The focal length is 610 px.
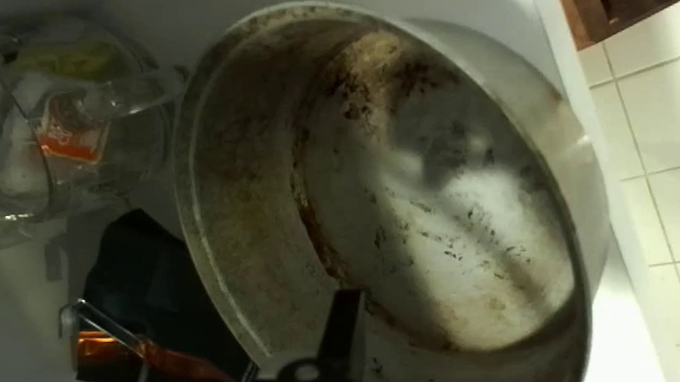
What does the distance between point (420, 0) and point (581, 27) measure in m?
0.249

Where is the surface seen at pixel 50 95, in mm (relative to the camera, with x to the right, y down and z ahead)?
(-126, -41, 292)

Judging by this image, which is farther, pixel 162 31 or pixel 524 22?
pixel 162 31

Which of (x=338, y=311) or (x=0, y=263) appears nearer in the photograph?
(x=338, y=311)

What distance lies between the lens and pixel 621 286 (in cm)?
19.9

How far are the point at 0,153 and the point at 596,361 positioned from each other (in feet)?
0.893

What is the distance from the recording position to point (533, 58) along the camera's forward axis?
189 millimetres

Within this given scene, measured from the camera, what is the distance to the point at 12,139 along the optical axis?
0.966 ft

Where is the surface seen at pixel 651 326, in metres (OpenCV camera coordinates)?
(0.109, 0.047, 0.201)

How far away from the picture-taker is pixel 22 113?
0.291 metres

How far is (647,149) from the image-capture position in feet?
2.071

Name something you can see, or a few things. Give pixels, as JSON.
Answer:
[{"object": "pan", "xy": [452, 180]}]

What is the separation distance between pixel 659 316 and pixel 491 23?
120 millimetres

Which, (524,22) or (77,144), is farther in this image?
(77,144)

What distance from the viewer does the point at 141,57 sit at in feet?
1.044

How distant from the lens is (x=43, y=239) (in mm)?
404

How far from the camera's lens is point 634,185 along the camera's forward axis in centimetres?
65.8

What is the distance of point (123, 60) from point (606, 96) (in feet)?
1.683
